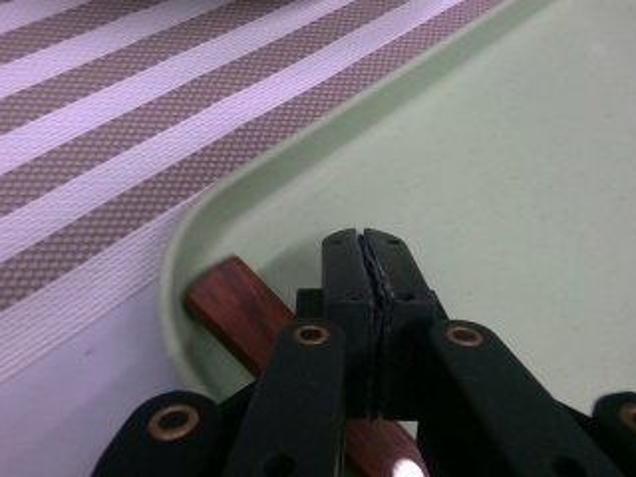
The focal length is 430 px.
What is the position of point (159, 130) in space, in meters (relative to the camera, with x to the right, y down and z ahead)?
(-0.046, -0.032, 0.127)

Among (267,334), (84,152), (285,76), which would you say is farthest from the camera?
(285,76)

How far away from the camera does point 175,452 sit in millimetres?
50

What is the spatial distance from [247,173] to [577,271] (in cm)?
10.1

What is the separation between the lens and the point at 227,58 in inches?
5.55

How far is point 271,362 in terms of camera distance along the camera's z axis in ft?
0.207

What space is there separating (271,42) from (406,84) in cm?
4.8

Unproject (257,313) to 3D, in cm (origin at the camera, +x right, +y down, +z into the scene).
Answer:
(-1.4, 1.7, 9.8)

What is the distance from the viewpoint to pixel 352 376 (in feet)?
0.251

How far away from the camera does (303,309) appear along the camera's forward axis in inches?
3.31

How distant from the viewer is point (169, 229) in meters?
0.116

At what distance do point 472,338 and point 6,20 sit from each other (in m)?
0.161

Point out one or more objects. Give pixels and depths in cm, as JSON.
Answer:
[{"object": "reddish-brown handle", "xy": [239, 315], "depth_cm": 10.2}]

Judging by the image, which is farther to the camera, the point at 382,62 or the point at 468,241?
the point at 382,62

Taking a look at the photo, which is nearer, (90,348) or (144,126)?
(90,348)

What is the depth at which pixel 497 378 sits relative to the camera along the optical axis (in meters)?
0.060

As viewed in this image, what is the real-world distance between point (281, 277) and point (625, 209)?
11.5cm

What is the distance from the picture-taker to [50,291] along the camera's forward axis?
0.346 ft
